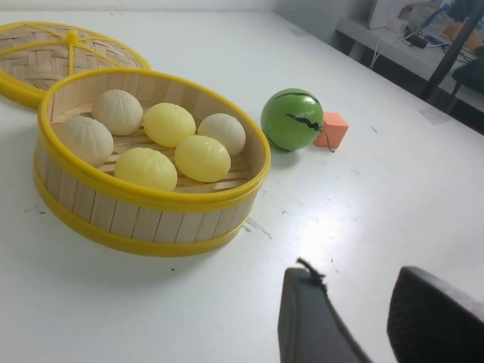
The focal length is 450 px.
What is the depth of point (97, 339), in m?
0.313
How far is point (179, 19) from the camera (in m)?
0.896
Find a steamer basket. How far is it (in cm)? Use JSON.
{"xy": [149, 222], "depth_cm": 36.2}
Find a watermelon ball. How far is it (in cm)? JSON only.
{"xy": [293, 111], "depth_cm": 53.9}
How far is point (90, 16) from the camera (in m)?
0.787
